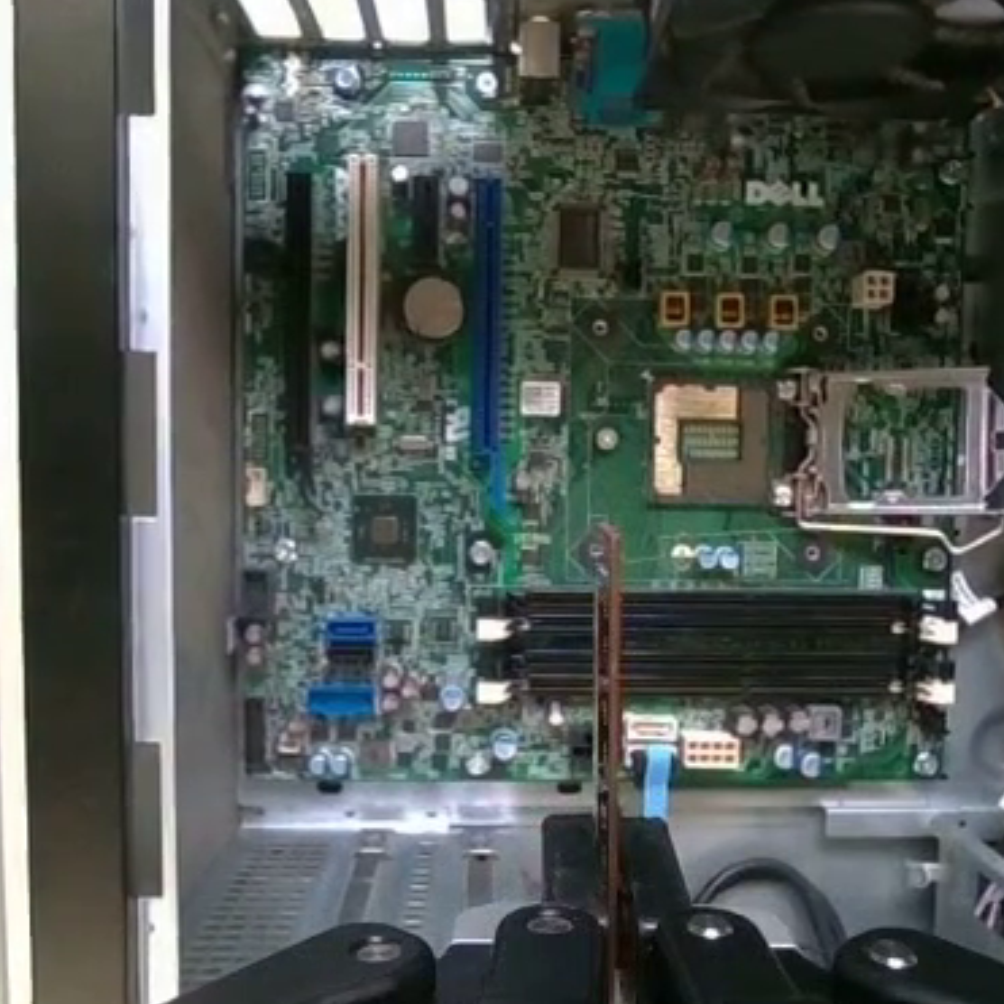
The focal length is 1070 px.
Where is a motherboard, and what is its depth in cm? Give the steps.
Pixel: (548, 315)
Edge pixels: (242, 401), (989, 401)
Size in the image = 989 - 242 = 747 px
Real size ≈ 24.5 cm
Depth = focal length × real size / size in the image = 1070 × 24.5 / 747 = 35.1 cm
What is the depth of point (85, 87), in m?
0.199
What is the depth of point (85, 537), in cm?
20.5
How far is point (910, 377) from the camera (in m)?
0.348
